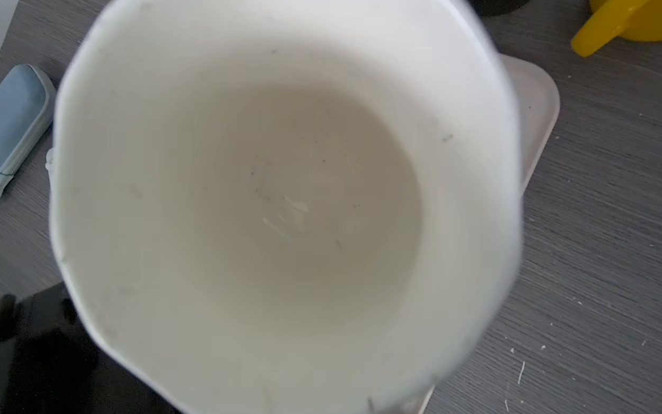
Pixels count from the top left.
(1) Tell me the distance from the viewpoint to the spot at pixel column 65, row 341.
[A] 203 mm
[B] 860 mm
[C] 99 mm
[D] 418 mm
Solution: [C] 99 mm
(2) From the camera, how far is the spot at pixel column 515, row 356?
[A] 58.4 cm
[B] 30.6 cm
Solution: [B] 30.6 cm
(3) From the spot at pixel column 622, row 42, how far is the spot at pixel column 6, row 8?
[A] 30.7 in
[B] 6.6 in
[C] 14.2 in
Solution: [A] 30.7 in
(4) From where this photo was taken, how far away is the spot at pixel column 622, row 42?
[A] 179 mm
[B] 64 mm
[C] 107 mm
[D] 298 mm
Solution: [D] 298 mm
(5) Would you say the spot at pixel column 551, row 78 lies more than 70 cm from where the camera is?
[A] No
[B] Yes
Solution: [A] No
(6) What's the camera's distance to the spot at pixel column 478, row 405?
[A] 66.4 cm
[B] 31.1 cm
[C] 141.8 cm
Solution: [B] 31.1 cm
